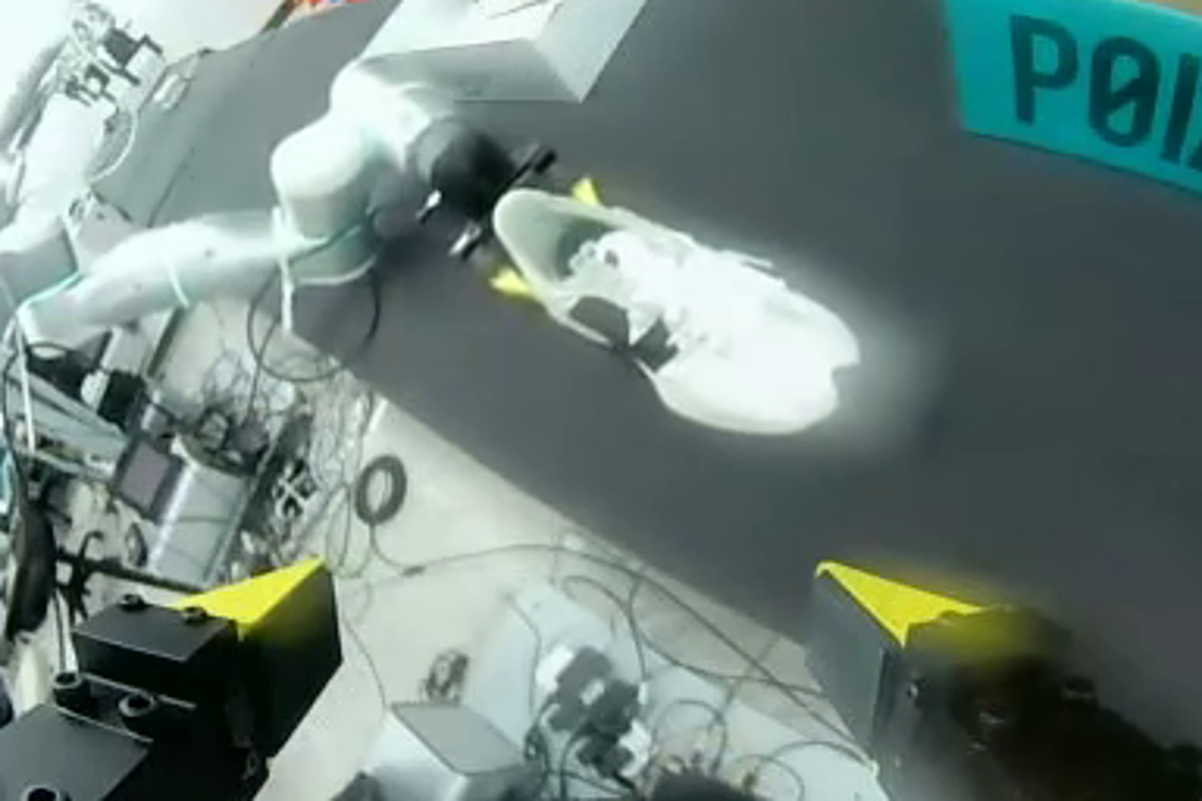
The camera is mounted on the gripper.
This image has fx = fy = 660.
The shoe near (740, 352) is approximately 3.5 inches in width.
